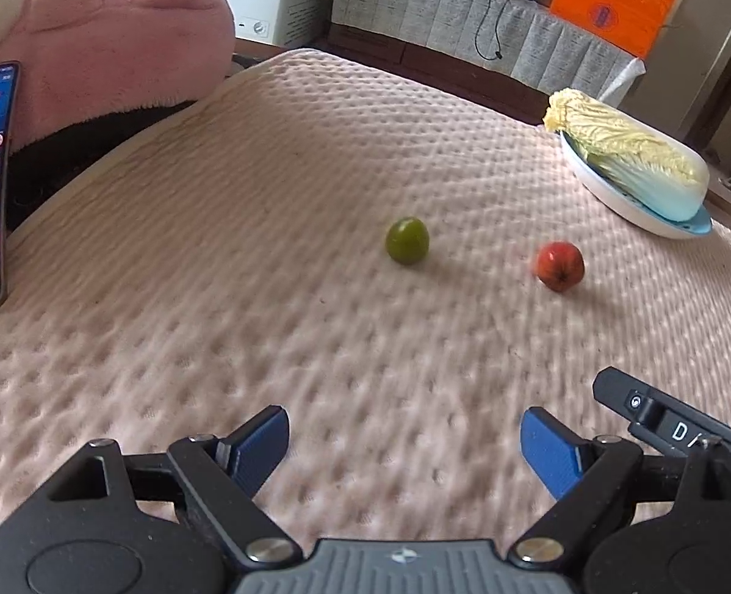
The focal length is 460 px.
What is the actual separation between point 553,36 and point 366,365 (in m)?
1.651

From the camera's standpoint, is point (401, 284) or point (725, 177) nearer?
point (401, 284)

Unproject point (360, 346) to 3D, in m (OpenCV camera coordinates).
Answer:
(-0.002, 0.025, 0.230)

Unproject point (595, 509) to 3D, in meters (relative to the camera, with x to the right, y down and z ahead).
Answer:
(0.039, 0.037, 0.065)

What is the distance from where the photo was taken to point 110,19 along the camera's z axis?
0.244 m

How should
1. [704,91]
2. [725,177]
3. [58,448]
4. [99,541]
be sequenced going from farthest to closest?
1. [725,177]
2. [704,91]
3. [58,448]
4. [99,541]

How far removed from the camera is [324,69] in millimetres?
473

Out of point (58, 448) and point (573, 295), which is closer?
point (58, 448)

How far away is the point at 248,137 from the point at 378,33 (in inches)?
61.17

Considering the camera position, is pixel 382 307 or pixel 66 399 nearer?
pixel 66 399

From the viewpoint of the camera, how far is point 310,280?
253 millimetres

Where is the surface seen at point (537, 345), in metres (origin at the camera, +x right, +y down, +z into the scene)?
(0.102, 0.029, 0.257)

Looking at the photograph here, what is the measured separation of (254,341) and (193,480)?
0.459 feet

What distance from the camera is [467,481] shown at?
190mm

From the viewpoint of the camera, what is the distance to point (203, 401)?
188 millimetres

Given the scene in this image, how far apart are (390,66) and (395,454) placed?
5.850 feet

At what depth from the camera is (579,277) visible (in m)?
0.287

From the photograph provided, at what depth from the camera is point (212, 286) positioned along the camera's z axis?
0.763 ft

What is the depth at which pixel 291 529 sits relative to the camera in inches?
6.33

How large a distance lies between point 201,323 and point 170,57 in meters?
0.208

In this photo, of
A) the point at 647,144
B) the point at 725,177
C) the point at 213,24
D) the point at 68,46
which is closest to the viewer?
the point at 68,46

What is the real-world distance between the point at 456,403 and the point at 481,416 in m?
0.014

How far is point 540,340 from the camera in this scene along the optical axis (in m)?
0.260
